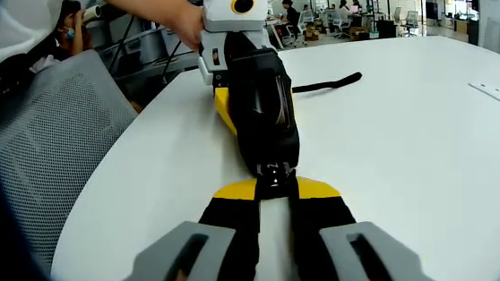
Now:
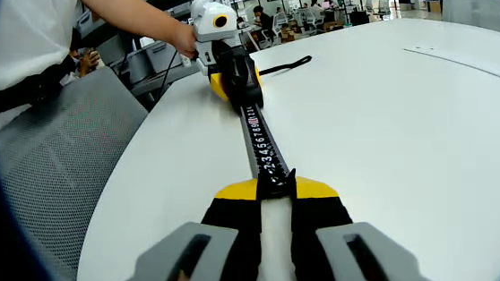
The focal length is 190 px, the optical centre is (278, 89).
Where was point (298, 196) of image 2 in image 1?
on the gripper
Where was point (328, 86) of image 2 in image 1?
[400, 134]
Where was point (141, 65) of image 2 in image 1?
[154, 46]
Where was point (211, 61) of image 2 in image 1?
[221, 65]
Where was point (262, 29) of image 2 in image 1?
[288, 24]
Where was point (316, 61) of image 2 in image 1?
[368, 80]
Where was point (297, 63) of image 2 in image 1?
[343, 81]
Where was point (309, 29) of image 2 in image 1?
[334, 30]
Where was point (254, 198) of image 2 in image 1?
on the gripper
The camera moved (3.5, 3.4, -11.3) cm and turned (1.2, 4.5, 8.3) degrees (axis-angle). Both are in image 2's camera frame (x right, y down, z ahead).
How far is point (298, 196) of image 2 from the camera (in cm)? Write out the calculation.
Same point in image 1: it moves with the camera, so can't triangulate
Depth by eye ≈ 8.4 cm
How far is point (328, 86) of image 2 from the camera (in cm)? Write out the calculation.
Same point in image 1: (400, 134)
Lens distortion: too large to triangulate
Depth by eye ≈ 27.0 cm
